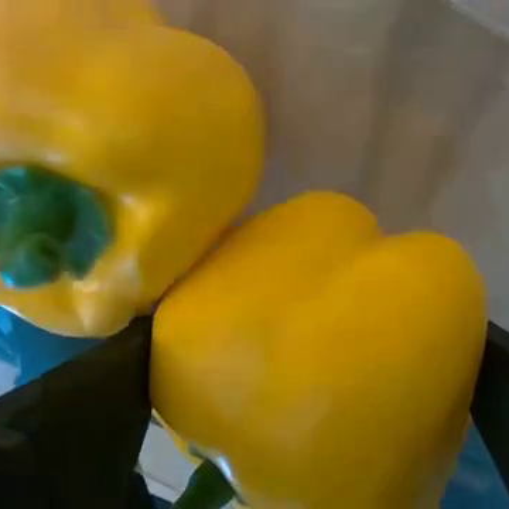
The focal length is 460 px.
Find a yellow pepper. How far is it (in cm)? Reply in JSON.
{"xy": [323, 352], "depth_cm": 7.9}
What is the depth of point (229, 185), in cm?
9.5
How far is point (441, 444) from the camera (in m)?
0.090
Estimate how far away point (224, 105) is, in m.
0.091
